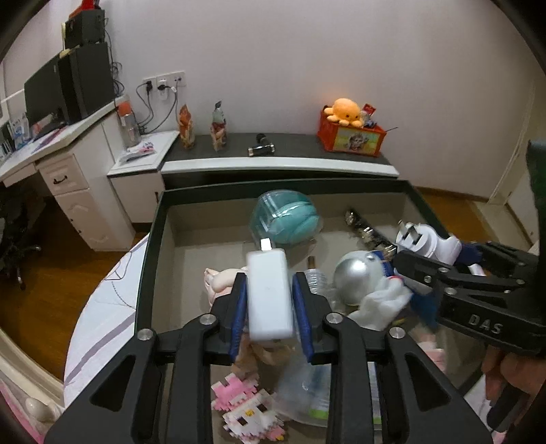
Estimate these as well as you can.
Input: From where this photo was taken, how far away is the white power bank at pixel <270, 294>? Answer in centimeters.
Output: That's 9.1 cm.
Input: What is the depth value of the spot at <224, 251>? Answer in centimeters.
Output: About 20.2 cm from the camera.
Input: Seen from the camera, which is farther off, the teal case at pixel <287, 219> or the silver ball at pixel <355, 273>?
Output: The teal case is farther.
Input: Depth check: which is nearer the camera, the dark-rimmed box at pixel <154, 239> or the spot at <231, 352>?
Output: The spot at <231, 352> is closest.
